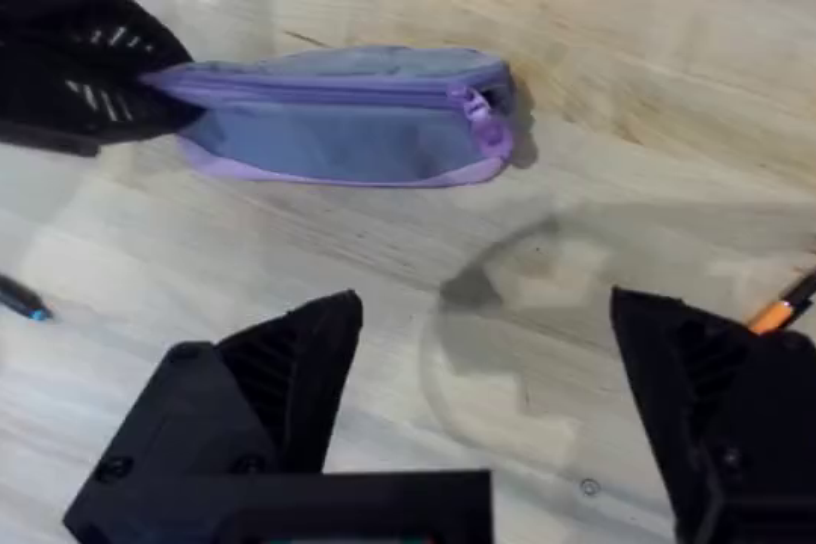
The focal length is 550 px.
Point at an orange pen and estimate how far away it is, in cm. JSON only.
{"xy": [794, 302], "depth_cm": 34.4}
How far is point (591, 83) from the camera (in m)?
0.357
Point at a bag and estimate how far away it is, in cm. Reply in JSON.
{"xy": [377, 115], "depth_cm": 28.0}
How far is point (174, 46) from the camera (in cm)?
29.6
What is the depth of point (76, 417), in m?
0.402
